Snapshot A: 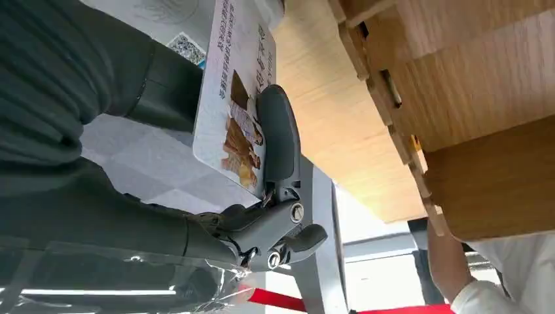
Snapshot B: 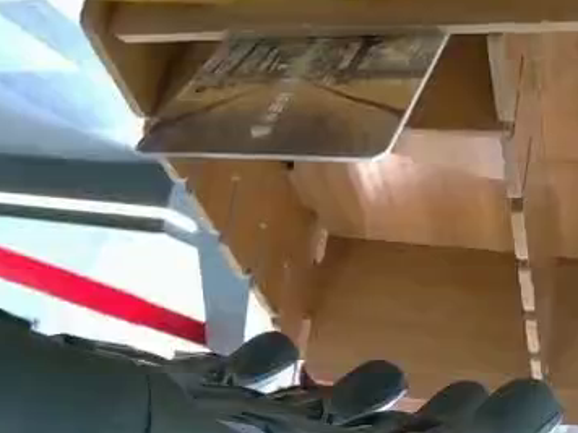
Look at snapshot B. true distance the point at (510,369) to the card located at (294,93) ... 0.158 metres
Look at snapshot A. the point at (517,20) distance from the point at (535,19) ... 0.018 metres
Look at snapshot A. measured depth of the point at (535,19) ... 0.132 metres
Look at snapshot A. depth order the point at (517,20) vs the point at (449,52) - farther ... The point at (449,52)
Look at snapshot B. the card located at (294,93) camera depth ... 0.142 metres
